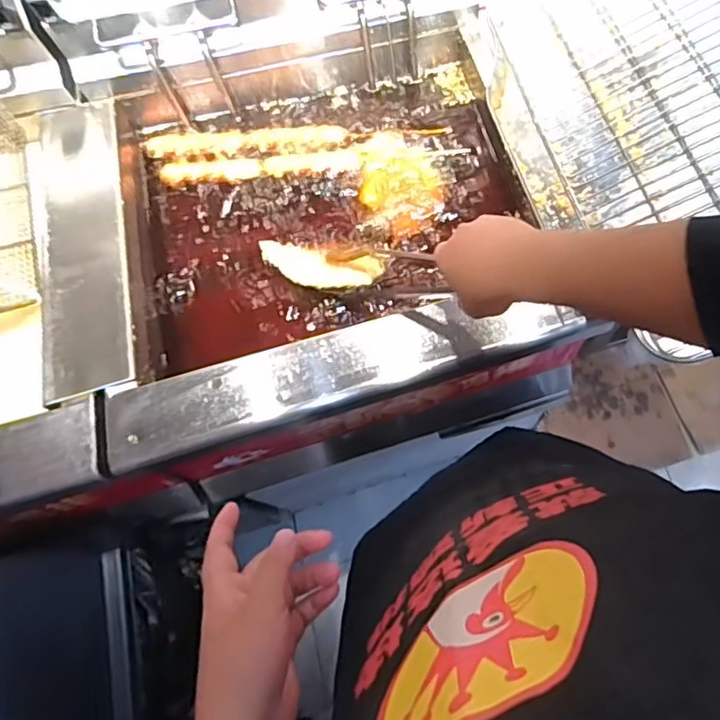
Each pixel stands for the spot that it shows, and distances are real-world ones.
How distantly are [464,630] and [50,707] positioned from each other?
0.56m

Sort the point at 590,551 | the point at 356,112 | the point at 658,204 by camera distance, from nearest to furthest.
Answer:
1. the point at 590,551
2. the point at 658,204
3. the point at 356,112

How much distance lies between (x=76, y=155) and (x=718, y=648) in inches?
30.59

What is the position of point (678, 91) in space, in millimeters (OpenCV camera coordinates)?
(356, -300, 567)

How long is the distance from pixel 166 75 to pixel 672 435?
1191 millimetres

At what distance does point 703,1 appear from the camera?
56.3cm

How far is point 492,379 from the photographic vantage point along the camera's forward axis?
741 mm

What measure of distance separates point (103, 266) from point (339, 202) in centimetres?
26.5

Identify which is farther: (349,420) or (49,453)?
(349,420)

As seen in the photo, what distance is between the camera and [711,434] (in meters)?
1.21

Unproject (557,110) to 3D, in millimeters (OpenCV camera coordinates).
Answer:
(236, -298, 634)

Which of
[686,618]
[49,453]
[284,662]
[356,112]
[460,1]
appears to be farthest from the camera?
[356,112]

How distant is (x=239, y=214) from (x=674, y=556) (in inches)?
25.30

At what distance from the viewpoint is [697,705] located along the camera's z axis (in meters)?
0.18

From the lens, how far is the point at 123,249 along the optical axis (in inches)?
26.77

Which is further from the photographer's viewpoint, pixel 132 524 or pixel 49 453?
pixel 132 524

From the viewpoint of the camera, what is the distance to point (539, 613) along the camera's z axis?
0.862 feet

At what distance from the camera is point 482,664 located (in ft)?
0.83

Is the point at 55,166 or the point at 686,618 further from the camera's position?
the point at 55,166

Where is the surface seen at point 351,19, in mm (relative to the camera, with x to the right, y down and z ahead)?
(-7, -428, 695)

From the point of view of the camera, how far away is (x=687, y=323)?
30.5 centimetres

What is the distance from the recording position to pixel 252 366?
2.044 feet

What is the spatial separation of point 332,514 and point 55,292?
0.75m
